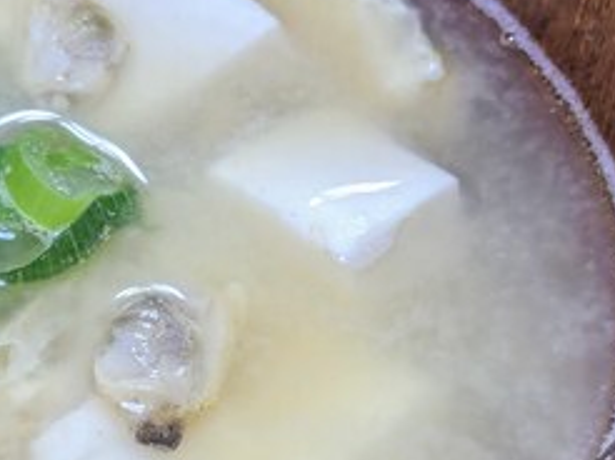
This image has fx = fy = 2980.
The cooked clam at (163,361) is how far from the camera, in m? Roughly 0.238 meters from the viewpoint.
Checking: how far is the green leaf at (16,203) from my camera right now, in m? Depth: 0.255 meters.
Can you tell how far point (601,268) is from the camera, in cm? Depth: 25.9 centimeters.
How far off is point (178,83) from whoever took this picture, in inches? It's roughly 10.6 inches from the lens.
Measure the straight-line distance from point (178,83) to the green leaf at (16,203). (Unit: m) About 0.023 meters.
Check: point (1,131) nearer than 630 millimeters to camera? yes
